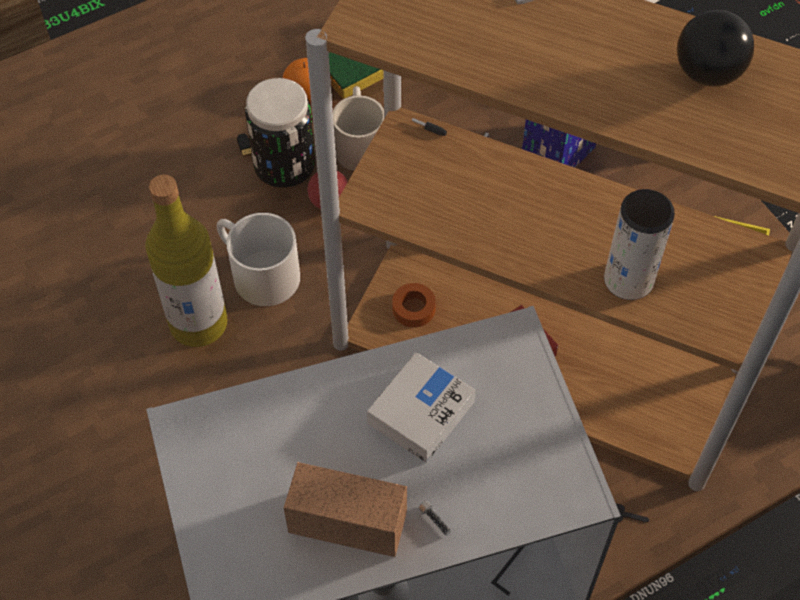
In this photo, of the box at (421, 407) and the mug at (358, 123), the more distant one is the mug.
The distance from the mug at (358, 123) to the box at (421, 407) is 0.7 m.
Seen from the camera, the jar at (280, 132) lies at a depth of 1.8 m.
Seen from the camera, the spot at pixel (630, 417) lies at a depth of 1.7 m.
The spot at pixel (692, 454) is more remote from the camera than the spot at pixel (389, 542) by 0.4 m.
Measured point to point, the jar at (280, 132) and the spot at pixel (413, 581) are 0.6 m apart.
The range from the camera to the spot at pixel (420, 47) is 1.2 m.
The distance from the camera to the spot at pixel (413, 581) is 1.6 m.
